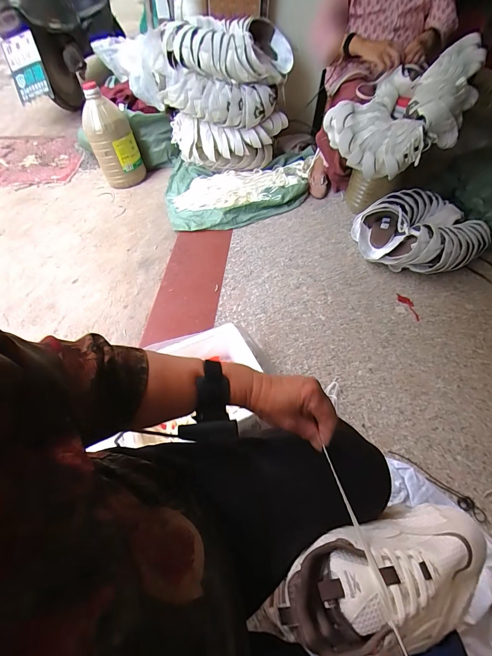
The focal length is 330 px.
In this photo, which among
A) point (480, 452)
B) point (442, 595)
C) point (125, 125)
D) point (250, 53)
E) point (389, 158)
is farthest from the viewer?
point (125, 125)

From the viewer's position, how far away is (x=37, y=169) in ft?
6.457

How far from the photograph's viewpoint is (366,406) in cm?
91.9

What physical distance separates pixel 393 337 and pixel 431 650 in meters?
0.827

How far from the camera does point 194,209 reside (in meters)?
1.408

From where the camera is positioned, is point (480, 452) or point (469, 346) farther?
point (469, 346)

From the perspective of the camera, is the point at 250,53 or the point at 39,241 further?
the point at 39,241

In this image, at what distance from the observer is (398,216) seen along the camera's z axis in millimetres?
1183

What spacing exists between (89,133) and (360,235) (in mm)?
1379

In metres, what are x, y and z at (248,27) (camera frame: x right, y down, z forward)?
(0.009, -1.009, 1.097)

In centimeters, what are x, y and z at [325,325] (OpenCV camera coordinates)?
(26.1, -0.9, 107.8)

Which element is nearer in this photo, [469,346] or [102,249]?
[469,346]

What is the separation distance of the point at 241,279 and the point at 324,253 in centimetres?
34.7

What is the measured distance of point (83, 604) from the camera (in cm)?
18.3

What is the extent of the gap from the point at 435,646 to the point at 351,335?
2.588 ft

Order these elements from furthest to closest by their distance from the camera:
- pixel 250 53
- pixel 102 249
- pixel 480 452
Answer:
pixel 102 249 → pixel 250 53 → pixel 480 452

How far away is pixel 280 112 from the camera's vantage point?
1.320 meters

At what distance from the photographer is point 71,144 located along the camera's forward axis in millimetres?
2154

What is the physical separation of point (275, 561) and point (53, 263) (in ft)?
4.516

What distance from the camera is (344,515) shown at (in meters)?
0.373

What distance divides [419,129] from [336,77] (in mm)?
429

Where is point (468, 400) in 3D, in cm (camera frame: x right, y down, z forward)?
(64.0, 20.7, 94.1)

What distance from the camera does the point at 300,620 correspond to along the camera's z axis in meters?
0.323
